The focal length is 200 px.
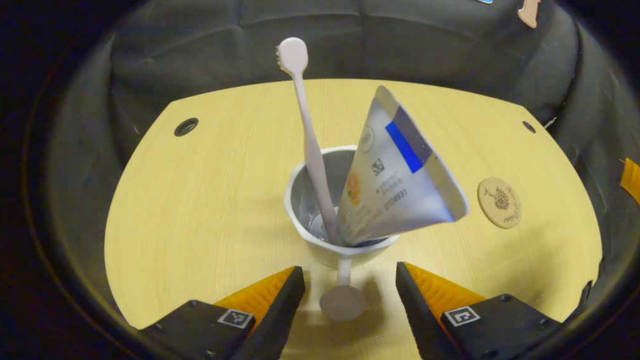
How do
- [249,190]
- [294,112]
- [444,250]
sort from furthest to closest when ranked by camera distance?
[294,112] > [249,190] > [444,250]

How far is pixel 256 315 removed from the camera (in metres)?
0.076

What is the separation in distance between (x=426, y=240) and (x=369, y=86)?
381 millimetres

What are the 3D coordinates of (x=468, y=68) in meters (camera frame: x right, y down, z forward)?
(0.415, -0.373, 0.373)

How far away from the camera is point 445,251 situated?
0.175 m

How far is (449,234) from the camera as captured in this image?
0.613 feet

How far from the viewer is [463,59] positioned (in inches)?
13.89

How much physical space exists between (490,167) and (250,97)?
1.629 ft

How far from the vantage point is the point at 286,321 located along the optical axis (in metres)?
0.089

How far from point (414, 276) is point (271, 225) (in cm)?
15.3

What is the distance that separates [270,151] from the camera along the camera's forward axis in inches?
11.13

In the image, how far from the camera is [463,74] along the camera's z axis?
0.395m

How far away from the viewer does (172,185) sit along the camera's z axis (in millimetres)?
252

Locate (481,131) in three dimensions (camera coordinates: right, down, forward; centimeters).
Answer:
(32.9, -11.5, 30.5)

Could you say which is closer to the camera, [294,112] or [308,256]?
[308,256]

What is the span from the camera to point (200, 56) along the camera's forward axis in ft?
1.253

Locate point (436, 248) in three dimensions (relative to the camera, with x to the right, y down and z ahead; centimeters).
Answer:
(12.4, 8.6, 17.9)

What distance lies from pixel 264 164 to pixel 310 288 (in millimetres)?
185

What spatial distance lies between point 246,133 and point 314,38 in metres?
0.320

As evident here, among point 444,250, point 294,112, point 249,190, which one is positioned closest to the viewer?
point 444,250

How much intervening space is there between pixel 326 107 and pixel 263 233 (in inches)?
10.61

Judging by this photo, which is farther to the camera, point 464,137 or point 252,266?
point 464,137
